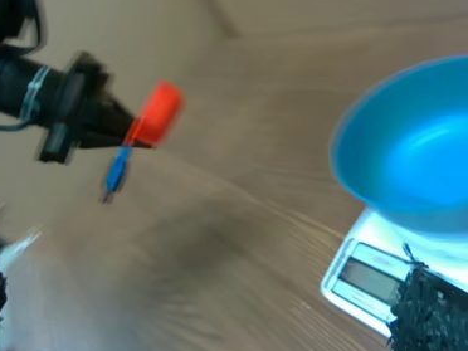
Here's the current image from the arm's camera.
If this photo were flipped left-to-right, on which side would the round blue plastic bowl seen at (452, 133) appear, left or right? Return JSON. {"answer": "left"}
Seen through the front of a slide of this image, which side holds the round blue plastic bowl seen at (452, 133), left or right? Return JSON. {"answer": "right"}
